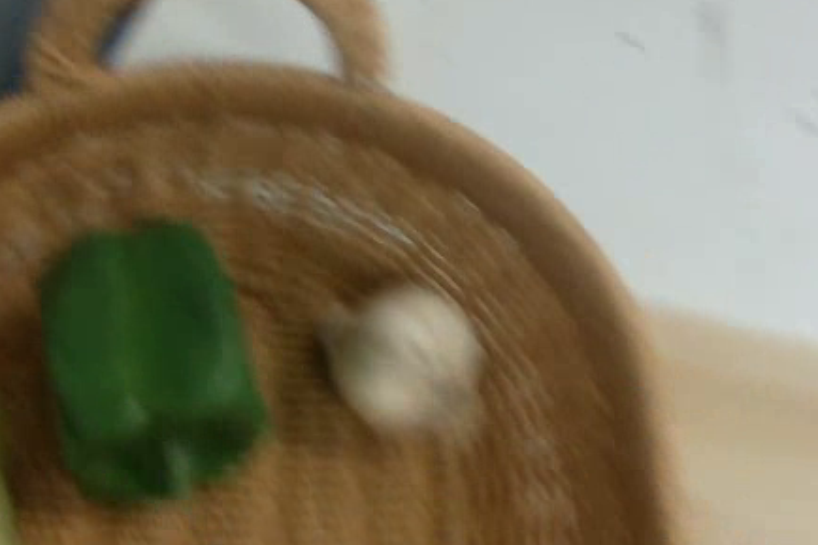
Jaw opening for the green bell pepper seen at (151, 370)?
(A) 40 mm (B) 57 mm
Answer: (B)
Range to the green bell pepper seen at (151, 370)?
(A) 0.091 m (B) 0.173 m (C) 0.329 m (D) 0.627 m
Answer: (C)
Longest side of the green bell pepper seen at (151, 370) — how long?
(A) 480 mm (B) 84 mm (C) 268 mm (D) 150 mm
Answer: (B)
